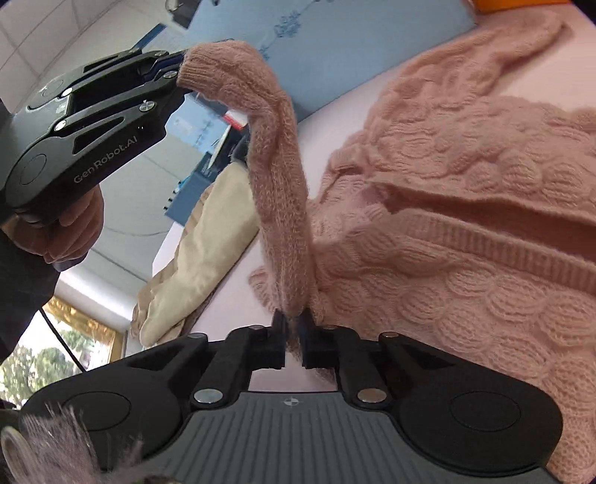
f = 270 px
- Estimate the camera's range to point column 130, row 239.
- 84 inches
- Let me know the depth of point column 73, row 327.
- 79 inches
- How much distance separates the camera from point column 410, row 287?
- 5 inches
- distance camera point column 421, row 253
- 5 inches
